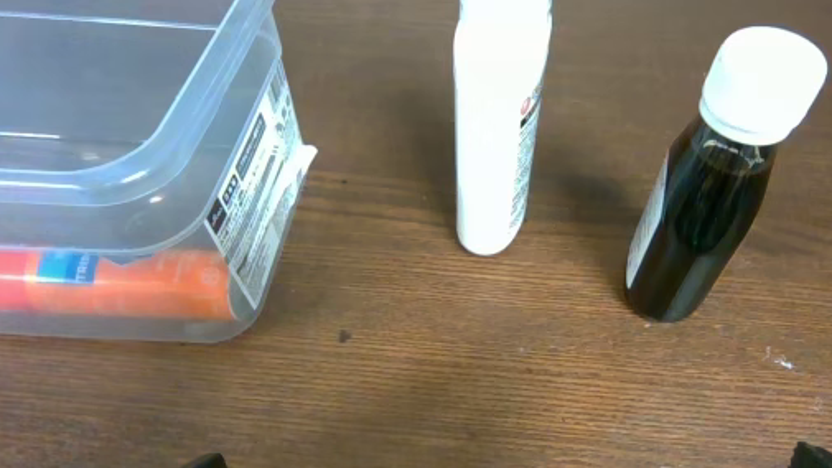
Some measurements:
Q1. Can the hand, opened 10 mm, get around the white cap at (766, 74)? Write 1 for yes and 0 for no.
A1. 0

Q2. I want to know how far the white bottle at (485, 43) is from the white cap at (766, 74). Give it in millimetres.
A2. Approx. 83 mm.

